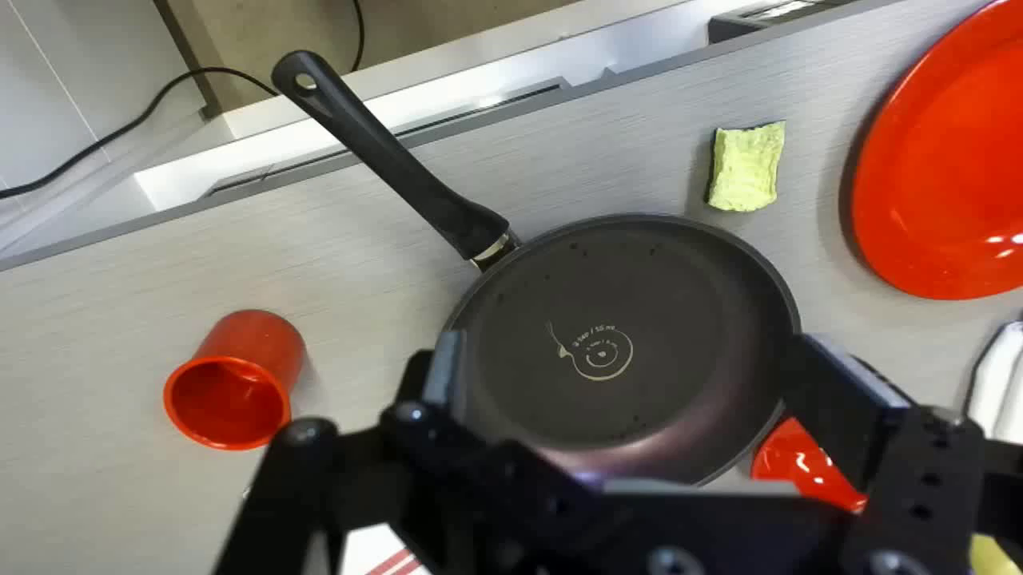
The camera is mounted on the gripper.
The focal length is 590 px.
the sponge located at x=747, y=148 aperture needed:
4.7 cm
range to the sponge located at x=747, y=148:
44.6 cm
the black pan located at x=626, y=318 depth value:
52.3 cm
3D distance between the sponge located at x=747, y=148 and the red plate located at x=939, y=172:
16.9 cm
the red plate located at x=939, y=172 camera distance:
47.5 cm
